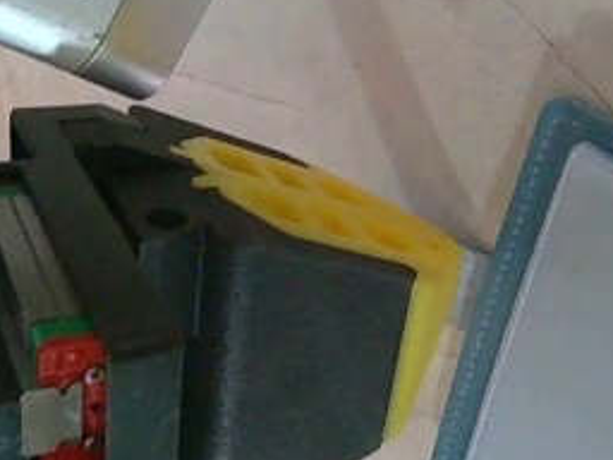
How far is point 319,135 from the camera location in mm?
248

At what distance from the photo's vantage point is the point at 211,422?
0.483 feet

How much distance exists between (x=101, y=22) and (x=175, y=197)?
0.039 meters

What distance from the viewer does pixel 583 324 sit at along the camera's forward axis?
7.30 inches

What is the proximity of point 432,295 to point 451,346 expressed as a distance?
0.232 ft

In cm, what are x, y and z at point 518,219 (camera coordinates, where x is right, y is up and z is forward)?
(4.5, 0.2, 19.7)

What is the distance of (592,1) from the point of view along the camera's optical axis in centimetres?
17.8

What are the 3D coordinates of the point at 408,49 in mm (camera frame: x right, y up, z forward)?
(24, 42, 217)

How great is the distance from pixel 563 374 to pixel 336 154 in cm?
8.5

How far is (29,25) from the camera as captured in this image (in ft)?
0.356

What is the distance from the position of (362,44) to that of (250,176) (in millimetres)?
70

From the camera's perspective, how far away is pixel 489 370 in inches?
8.28

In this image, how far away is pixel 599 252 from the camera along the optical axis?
0.587ft

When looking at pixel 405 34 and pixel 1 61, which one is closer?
pixel 405 34

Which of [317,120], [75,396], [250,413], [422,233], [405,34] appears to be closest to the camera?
[75,396]

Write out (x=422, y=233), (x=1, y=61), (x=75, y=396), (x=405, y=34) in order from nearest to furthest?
1. (x=75, y=396)
2. (x=422, y=233)
3. (x=405, y=34)
4. (x=1, y=61)

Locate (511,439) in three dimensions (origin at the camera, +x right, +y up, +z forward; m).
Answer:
(0.046, -0.047, 0.208)

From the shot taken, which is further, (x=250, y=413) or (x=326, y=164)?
(x=326, y=164)

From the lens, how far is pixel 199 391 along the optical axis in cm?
14.7

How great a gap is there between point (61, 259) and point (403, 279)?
5.6 centimetres

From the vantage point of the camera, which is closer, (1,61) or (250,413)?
(250,413)

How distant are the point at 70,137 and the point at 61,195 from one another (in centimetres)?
2.1

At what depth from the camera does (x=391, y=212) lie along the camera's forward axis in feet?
0.610
